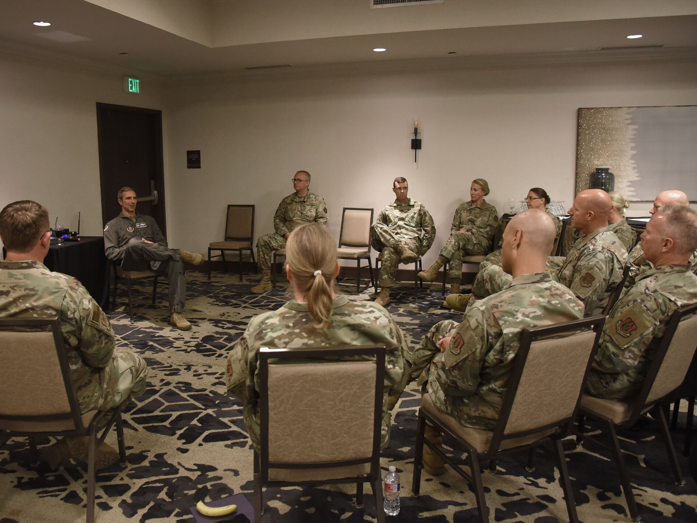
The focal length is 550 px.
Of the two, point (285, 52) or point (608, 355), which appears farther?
point (285, 52)

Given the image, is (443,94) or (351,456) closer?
(351,456)

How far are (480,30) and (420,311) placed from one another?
271 centimetres

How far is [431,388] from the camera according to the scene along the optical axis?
7.48 feet

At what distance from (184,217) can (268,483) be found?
6.54m

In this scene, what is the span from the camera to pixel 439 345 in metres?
2.35

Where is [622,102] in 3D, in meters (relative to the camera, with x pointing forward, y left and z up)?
(6.25, -3.10, 1.80)

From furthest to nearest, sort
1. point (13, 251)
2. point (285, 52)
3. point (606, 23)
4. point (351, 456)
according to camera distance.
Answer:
point (285, 52), point (606, 23), point (13, 251), point (351, 456)

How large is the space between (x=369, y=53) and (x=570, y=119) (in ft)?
7.97

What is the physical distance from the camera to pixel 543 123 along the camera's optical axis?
21.2ft

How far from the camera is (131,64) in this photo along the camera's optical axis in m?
6.64

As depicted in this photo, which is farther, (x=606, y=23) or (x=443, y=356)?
(x=606, y=23)

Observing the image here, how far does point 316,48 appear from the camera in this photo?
5.86 meters

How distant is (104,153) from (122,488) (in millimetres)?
5194

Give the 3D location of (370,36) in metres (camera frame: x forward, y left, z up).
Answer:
(5.38, -0.22, 2.19)

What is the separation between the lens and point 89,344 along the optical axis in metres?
2.17

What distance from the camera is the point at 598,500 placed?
2351mm

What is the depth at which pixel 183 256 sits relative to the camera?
18.1ft

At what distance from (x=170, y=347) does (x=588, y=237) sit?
3155 mm

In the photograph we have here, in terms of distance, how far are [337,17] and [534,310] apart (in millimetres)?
4259

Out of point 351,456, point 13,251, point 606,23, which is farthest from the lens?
point 606,23

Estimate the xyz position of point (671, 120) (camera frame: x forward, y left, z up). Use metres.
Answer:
(6.18, -3.61, 1.57)

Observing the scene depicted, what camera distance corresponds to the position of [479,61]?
21.2 feet
